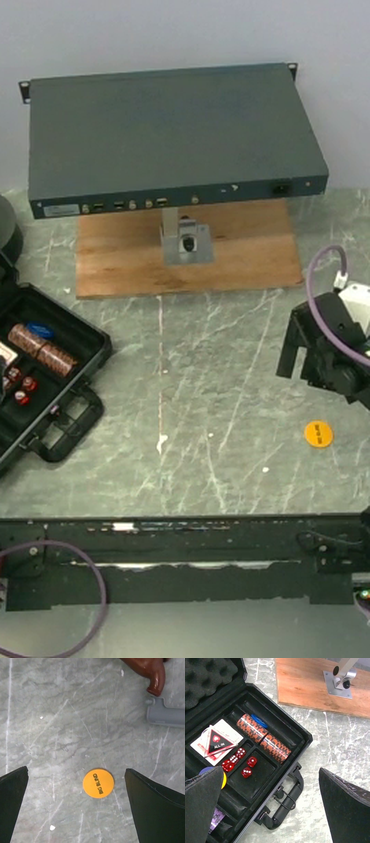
> Can you tell how far the orange disc @ (98, 783) is from the camera? I need it in centimeters.
25.9 cm.
> What's the range from the camera to the surface at (39, 751)? I need it in centimeters.
24.9 cm.
> Any idea how far the surface at (107, 729) is from the orange disc @ (98, 783)? I need it in centimeters.
8.4 cm.
> the depth at the surface at (85, 811)? I need it in centimeters.
27.3 cm.
> In the actual world, the surface at (54, 687) is how far from the surface at (152, 815)? I need it in centimeters.
20.4 cm.
> Does the surface at (54, 687) appear deeper in the image than the surface at (152, 815)?
Yes.
